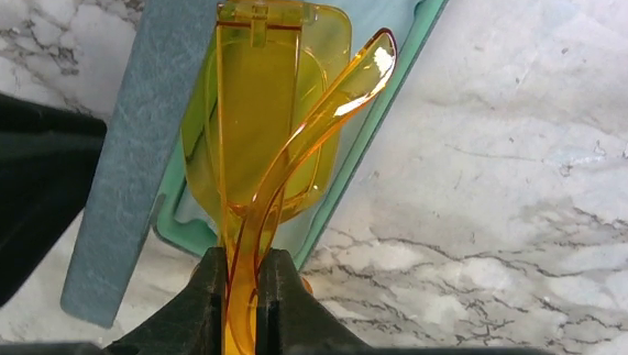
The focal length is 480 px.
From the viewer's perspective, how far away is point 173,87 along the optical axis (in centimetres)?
11.1

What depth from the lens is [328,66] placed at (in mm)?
121

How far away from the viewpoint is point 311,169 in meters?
0.131

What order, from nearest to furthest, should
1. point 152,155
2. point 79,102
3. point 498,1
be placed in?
point 152,155, point 498,1, point 79,102

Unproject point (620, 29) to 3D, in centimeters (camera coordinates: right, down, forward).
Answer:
(10.8, -5.2, 17.9)

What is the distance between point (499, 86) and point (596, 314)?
11.1cm

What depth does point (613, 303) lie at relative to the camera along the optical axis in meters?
0.212

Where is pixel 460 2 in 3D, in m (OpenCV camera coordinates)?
(0.052, -0.063, 0.180)

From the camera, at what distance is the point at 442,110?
192 mm

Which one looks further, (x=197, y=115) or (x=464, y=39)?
(x=464, y=39)

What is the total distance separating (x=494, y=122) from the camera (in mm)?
192

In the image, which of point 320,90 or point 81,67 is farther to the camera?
point 81,67

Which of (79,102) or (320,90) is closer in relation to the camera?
(320,90)

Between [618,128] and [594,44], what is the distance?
0.110 feet

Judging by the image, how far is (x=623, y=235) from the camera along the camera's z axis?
0.663 ft

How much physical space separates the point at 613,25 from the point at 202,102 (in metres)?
0.149

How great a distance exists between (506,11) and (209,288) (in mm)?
146

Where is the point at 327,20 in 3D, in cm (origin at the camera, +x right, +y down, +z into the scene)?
(0.3, -3.8, 11.9)

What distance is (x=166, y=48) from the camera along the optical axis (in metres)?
0.109

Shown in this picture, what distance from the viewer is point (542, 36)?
181 millimetres

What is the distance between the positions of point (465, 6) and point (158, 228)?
0.503ft

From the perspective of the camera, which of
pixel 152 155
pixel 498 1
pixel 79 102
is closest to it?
pixel 152 155

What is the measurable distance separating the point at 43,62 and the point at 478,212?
7.68 inches
